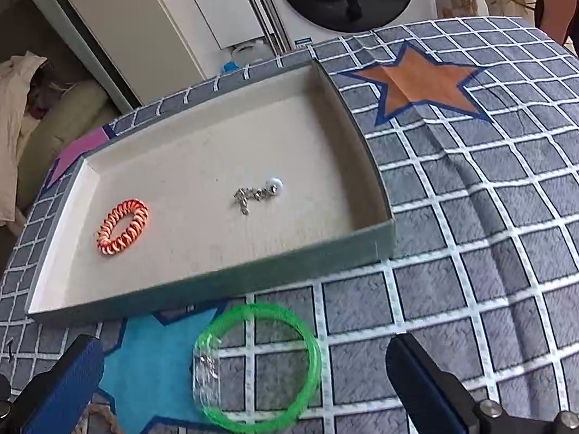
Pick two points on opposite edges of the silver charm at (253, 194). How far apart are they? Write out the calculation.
True size ≈ 3.6 cm
Opposite edges: (239, 204), (279, 178)
Apparent size = √((279 - 239)² + (204 - 178)²) = 48 px
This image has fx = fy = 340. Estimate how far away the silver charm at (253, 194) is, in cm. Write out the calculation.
Depth = focal length · true size / apparent size = 340 · 3.6 / 48 = 25.5 cm
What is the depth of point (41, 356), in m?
0.26
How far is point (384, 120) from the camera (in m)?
0.25
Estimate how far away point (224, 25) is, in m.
1.10
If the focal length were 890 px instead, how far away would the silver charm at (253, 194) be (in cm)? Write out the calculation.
Depth = focal length · true size / apparent size = 890 · 3.6 / 48 = 66.8 cm
